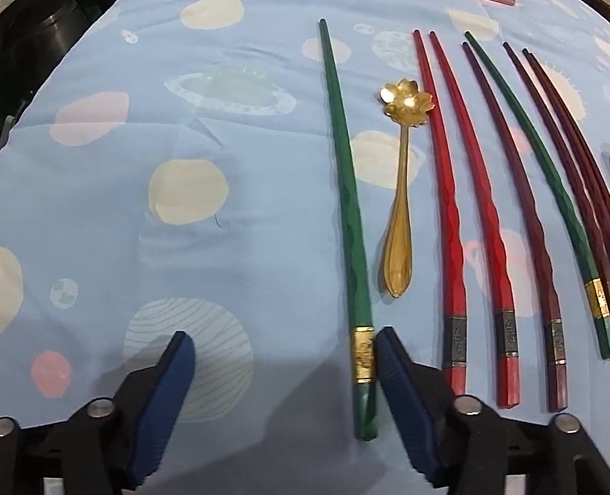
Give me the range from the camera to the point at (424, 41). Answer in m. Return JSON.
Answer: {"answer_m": 0.212}
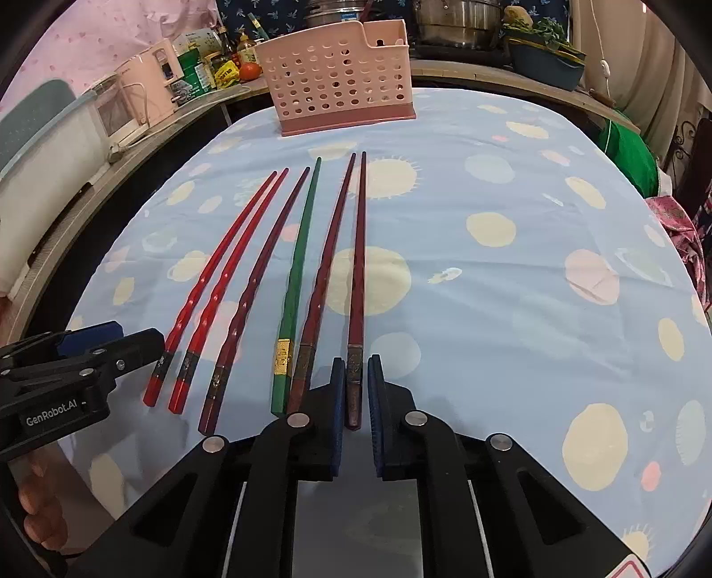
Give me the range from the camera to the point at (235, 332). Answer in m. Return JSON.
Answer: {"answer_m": 0.149}
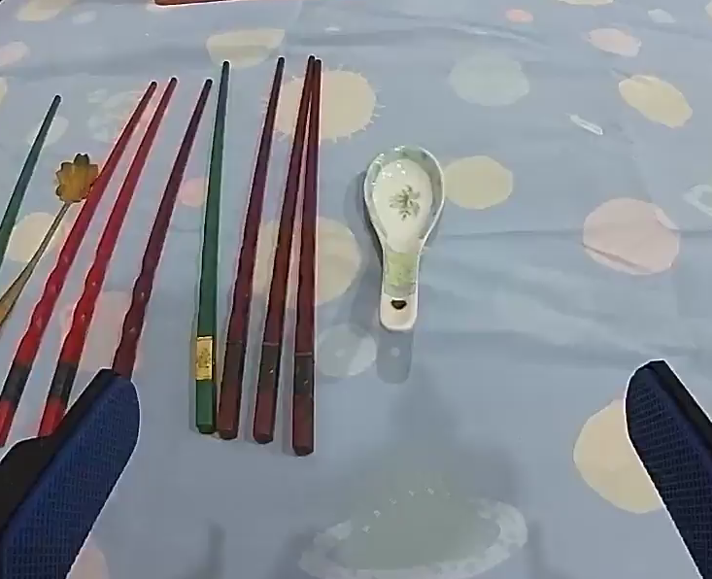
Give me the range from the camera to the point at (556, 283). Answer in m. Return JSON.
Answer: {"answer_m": 0.248}
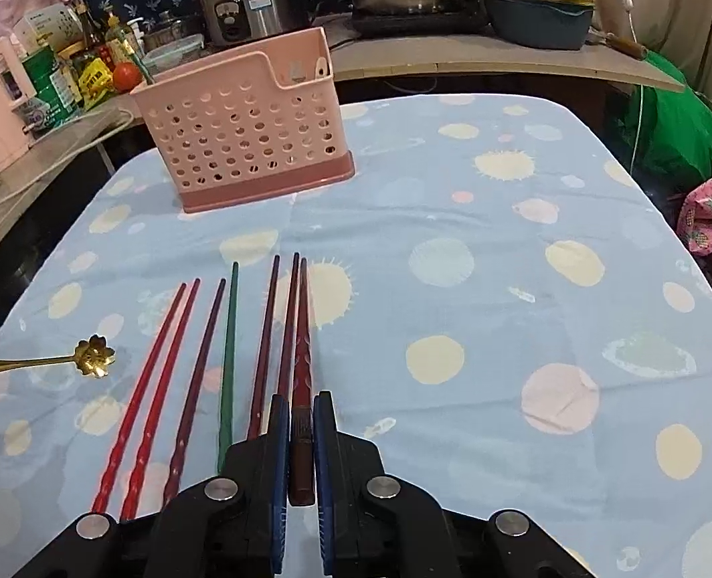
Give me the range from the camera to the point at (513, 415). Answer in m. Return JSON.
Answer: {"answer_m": 0.208}
